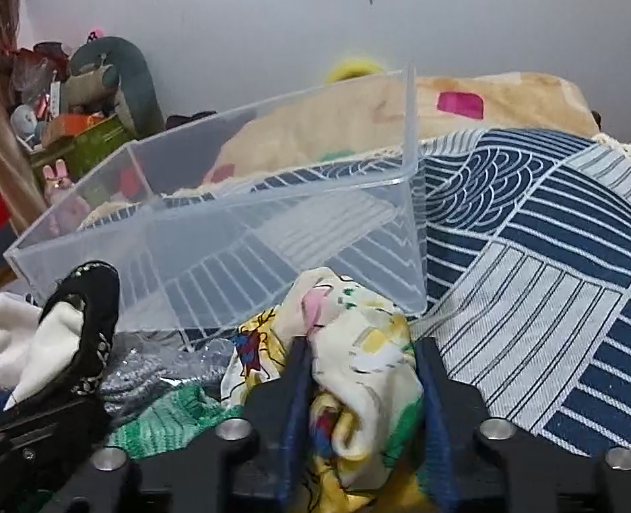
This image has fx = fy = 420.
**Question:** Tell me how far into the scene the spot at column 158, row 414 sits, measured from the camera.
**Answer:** 12.3 cm

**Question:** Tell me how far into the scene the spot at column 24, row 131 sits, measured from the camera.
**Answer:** 152.0 cm

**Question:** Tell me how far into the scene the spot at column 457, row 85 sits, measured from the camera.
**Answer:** 72.7 cm

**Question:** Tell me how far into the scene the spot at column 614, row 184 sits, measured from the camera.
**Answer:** 18.8 cm

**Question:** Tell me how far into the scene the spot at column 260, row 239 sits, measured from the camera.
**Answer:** 16.7 cm

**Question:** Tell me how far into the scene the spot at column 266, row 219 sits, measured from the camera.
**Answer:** 15.9 cm

